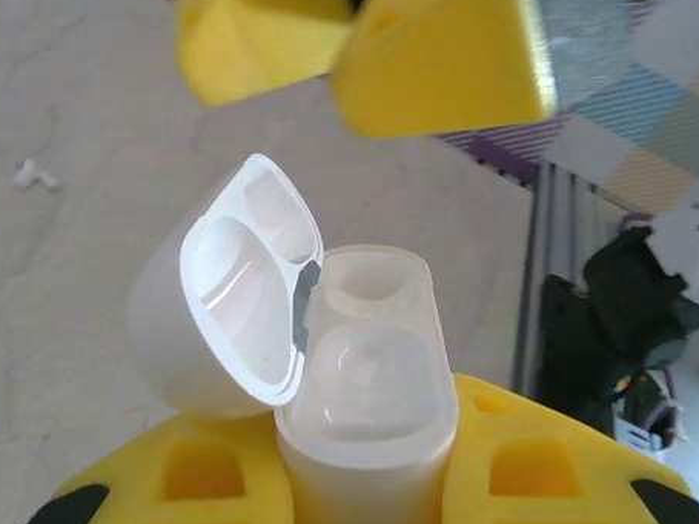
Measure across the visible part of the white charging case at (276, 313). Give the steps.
Real span ~ 3.8 cm
Edges: (180, 226), (442, 465)
Span in pixels = sqrt((442 - 180)**2 + (465 - 226)**2) = 355 px
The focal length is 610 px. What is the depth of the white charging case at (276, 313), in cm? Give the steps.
Depth = focal length * real span / span in pixels = 610 * 3.8 / 355 = 6.5 cm
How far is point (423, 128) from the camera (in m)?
0.109
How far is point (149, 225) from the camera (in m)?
0.477
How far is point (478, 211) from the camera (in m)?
0.651
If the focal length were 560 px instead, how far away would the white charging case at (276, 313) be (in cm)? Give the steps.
Depth = focal length * real span / span in pixels = 560 * 3.8 / 355 = 6.0 cm
